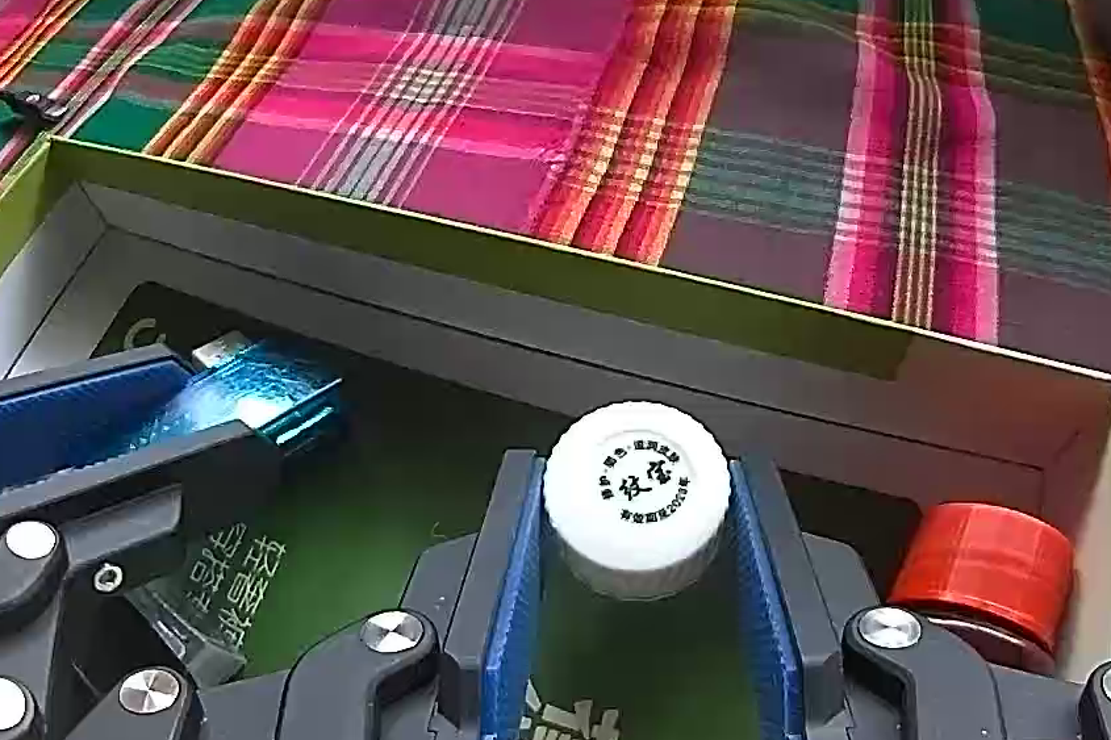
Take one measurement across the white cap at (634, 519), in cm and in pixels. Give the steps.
True size ≈ 2.9 cm
Edge pixels: (626, 599), (648, 402)
Size in pixels = √((648 - 626)² + (599 - 402)²) = 198 px
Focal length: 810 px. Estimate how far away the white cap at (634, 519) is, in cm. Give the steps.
Depth = focal length · true size / size in pixels = 810 · 2.9 / 198 = 11.9 cm
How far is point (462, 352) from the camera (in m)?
0.158
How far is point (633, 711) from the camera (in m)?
0.119
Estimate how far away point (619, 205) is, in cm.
18.9
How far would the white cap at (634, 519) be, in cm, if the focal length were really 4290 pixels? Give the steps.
Depth = focal length · true size / size in pixels = 4290 · 2.9 / 198 = 62.8 cm
